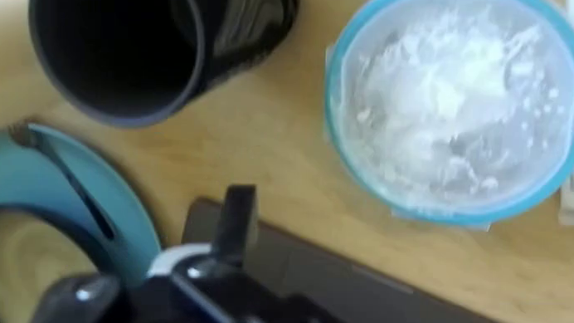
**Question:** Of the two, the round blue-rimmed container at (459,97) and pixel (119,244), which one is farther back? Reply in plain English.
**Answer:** Comparing how far the round blue-rimmed container at (459,97) and pixel (119,244) are from the camera, the farther is pixel (119,244).

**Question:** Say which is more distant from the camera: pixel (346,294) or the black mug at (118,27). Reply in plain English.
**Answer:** When pixel (346,294) and the black mug at (118,27) are compared by camera distance, the farther is pixel (346,294).

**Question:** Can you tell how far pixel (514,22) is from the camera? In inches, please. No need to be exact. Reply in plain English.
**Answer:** From where the picture was taken, pixel (514,22) is about 15 in away.

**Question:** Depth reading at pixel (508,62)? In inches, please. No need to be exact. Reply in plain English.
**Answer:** The depth of pixel (508,62) is 15 in.

